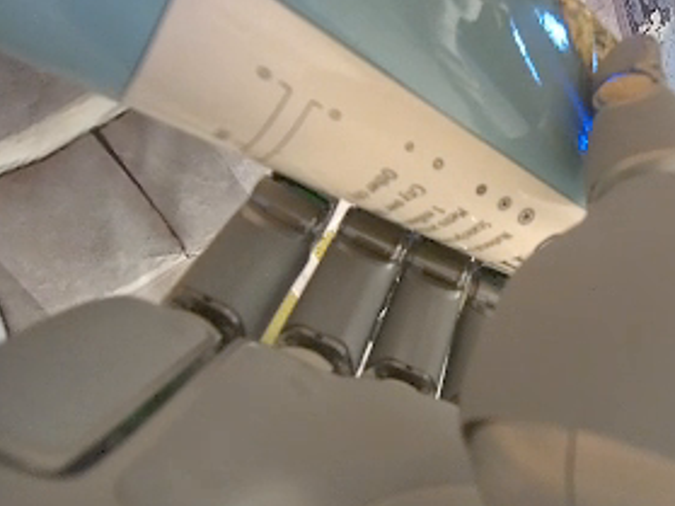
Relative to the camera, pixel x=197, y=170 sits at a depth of 64.4 centimetres.
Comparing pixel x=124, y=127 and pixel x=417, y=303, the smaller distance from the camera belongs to pixel x=417, y=303.
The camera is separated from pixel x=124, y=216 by 66.5 centimetres.
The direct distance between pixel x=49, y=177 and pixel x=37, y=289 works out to 10.6 centimetres.
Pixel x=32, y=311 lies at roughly 65.8 centimetres from the camera.
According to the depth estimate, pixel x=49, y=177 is 64.7 centimetres from the camera.
